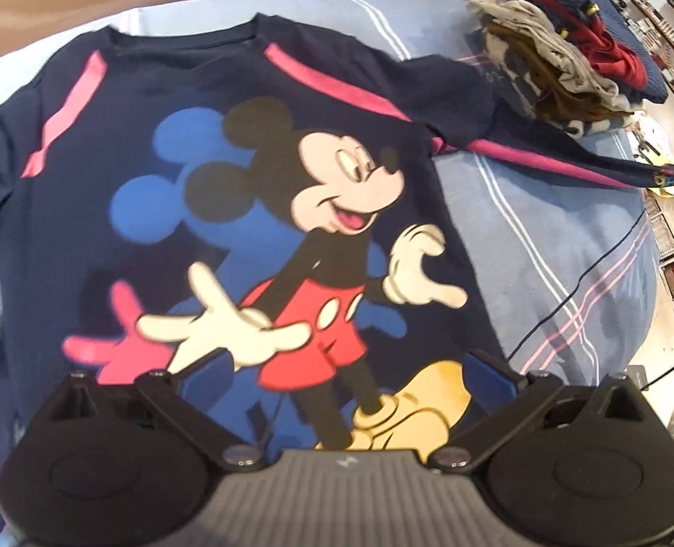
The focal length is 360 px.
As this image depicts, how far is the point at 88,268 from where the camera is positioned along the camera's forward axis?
0.205 m

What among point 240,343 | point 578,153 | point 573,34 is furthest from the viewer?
point 578,153

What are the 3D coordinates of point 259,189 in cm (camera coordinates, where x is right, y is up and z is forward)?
(-6.0, 6.4, 26.6)

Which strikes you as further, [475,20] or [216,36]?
[475,20]

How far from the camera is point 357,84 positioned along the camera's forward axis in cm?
32.6

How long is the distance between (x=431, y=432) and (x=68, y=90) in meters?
0.414

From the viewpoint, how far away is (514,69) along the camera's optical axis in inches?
14.88

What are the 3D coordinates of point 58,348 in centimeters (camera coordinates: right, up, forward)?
(-18.4, -5.0, 18.0)

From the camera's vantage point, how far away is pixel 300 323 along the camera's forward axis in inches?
9.50

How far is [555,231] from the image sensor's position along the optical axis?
14.13 inches

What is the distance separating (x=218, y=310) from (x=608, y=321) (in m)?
0.419

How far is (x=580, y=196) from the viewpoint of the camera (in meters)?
0.388

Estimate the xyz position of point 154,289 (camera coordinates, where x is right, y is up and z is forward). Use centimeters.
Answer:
(-12.2, -1.1, 21.9)

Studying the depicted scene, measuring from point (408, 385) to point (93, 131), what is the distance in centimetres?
32.0

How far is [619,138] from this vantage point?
1.386 ft

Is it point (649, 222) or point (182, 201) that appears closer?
point (182, 201)

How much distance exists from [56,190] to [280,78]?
0.737 feet

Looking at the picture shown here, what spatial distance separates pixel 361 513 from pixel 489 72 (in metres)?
0.540

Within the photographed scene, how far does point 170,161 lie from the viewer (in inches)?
9.80

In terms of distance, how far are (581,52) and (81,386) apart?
49.4 cm

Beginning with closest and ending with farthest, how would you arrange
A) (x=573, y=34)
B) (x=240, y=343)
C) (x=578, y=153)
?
(x=240, y=343) → (x=573, y=34) → (x=578, y=153)

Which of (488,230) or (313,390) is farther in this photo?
(488,230)

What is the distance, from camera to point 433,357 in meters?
0.260
